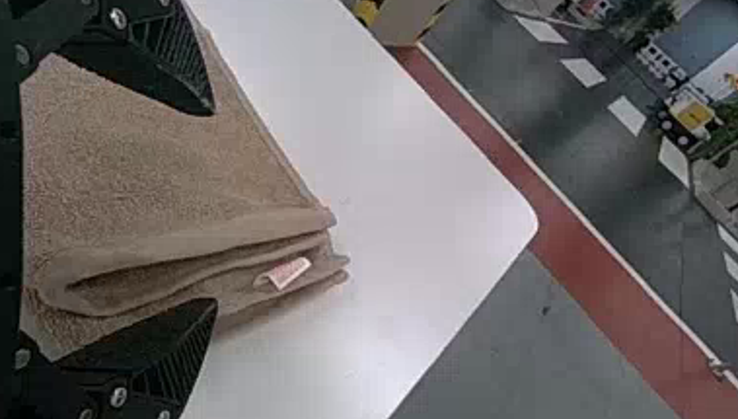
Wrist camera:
whats closer to the camera the spot at 439,377 or the towel seen at 152,168
the towel seen at 152,168
How far off is the small white tag seen at 287,271 from whoever took this picture?
26.2 cm
Is it more than 400 cm from the camera to the spot at 680,75? (Y/N)
Y
Which one is more in the foreground, the spot at 598,412 or the spot at 380,340?
the spot at 380,340
So is the spot at 587,221 further from the camera than 400 cm, would you say? (Y/N)
N
Give me the depth of the spot at 78,283.
20.5 cm
How far is the small white tag seen at 287,271 to the spot at 680,75?
1117.9 cm
